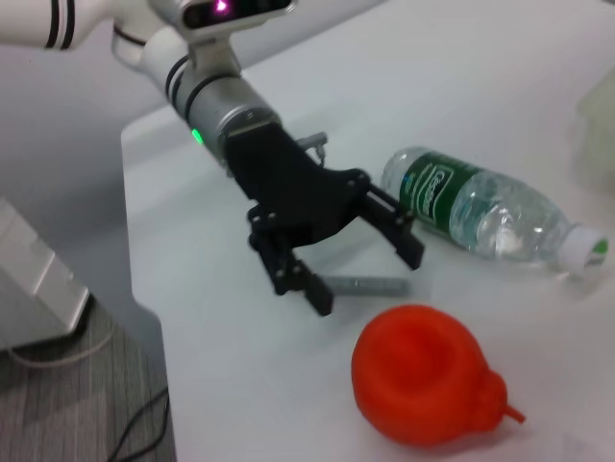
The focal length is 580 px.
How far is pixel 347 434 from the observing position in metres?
0.38

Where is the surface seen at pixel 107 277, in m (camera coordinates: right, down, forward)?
(-0.358, 0.078, 1.013)

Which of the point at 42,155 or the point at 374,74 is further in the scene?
the point at 42,155

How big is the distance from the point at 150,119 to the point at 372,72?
33.3 centimetres

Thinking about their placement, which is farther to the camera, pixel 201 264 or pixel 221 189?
pixel 221 189

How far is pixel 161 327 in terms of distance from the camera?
511 mm

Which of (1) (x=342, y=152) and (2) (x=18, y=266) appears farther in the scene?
(2) (x=18, y=266)

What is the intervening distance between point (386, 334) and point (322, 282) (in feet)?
0.21

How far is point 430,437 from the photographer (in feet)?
1.03

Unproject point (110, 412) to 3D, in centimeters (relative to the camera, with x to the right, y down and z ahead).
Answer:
(-51.2, 45.2, 147.4)

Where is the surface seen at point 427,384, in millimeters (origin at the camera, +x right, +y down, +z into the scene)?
(62, 83, 319)

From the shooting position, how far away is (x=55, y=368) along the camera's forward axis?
1.67 metres

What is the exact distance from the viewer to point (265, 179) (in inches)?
15.50

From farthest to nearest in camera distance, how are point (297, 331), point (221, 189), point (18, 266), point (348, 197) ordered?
point (18, 266) → point (221, 189) → point (297, 331) → point (348, 197)

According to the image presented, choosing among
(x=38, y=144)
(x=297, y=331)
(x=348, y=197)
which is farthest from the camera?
(x=38, y=144)

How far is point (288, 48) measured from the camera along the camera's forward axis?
0.87m

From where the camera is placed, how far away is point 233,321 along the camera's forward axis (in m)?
0.49

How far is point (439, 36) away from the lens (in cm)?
74.3

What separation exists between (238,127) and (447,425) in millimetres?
242

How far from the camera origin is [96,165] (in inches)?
34.85

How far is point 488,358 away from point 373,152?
278 mm

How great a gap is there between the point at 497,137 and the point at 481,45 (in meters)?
0.19

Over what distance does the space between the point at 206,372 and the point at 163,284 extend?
131 mm
